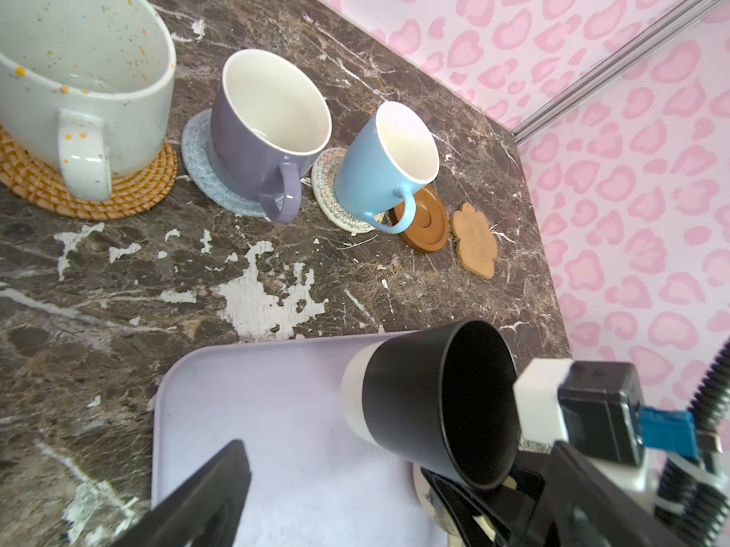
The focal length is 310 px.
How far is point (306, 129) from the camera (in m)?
0.292
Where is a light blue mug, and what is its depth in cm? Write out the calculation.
Pixel: (389, 164)
Edges: (350, 145), (425, 185)
Size in pixels = sqrt((425 - 350)**2 + (185 - 145)**2) = 85 px
True size ~ 8.4 cm
Depth = focal length * true size / size in pixels = 310 * 8.4 / 85 = 30.6 cm
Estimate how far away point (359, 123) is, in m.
0.441
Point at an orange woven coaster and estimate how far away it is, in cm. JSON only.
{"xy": [34, 181], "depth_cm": 21.0}
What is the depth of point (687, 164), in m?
0.590
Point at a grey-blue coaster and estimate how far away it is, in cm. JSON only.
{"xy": [196, 133], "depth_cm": 28.7}
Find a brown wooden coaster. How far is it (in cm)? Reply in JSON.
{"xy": [426, 236], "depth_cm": 44.8}
